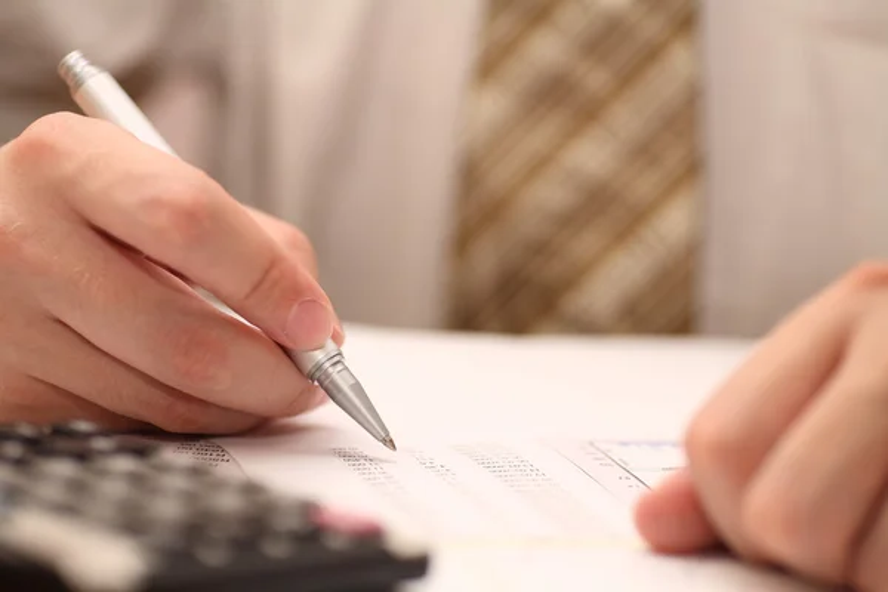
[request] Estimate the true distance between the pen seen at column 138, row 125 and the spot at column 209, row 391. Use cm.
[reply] 7.4 centimeters
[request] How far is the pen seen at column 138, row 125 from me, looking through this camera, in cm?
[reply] 41.0 centimeters
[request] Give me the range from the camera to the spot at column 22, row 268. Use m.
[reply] 0.379 meters
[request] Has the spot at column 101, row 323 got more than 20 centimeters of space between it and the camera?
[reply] Yes
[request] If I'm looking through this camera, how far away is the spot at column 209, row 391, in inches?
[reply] 15.0 inches
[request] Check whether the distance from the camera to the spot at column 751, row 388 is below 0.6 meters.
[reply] Yes
